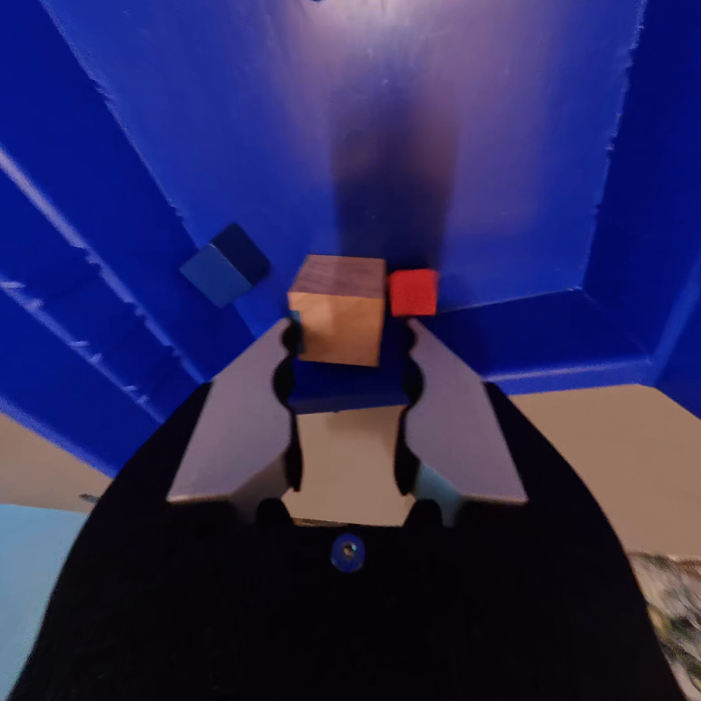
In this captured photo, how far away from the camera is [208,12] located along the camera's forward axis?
0.098 metres

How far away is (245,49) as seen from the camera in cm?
10.3

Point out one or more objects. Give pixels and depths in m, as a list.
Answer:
- blue bin (379, 114): 0.110 m
- large wooden cube (337, 318): 0.125 m
- blue cube (223, 273): 0.133 m
- small red cube (413, 292): 0.134 m

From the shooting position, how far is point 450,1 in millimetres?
90

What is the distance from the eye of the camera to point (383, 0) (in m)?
0.092

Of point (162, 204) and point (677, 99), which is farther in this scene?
point (162, 204)

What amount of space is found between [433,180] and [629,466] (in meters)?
0.282

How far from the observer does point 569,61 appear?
0.095 m

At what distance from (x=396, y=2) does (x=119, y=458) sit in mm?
183

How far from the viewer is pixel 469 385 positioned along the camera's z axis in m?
0.093

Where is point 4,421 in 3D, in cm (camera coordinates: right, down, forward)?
(-31.6, 6.5, 26.9)

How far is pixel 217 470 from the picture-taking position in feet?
0.219

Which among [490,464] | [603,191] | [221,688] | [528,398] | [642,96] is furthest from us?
[528,398]

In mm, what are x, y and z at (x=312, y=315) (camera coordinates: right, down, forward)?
(-16, -15, 126)

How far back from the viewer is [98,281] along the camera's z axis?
10.9cm

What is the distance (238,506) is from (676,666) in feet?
1.902

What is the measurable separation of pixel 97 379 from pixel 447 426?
12.2cm
